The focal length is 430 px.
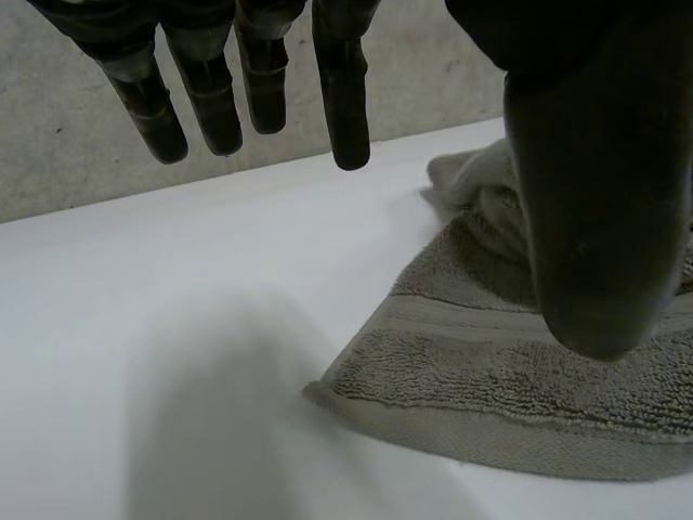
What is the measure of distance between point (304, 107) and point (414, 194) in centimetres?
25.0

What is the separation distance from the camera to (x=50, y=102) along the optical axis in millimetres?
522

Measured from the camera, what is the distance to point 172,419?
27.5 centimetres

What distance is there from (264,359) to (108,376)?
4.40 inches

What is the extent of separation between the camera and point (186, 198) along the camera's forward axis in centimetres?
57.1

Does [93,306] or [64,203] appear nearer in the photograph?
[93,306]

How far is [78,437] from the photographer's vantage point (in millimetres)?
263

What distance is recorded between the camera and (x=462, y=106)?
0.80 m

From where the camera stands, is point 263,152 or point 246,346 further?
point 263,152

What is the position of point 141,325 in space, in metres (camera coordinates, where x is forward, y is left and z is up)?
(0.350, 0.171, -0.051)

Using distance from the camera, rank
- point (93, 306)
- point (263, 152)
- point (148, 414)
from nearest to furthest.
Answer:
point (148, 414), point (93, 306), point (263, 152)

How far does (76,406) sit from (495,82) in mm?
840

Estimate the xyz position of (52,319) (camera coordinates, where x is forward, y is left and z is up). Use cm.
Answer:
(35.8, 25.1, -4.7)

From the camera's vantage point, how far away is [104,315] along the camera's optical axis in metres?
0.36

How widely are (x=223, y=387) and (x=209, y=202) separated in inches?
12.74

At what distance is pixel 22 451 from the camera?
0.834ft

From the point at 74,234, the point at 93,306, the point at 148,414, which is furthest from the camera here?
the point at 74,234

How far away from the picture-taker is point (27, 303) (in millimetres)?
377

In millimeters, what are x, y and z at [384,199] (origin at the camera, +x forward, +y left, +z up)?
(534, -47, 80)

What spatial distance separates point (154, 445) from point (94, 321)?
147 mm

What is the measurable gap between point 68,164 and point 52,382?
1.214ft

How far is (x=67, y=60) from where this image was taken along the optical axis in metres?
0.51

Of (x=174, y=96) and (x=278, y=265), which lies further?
(x=174, y=96)
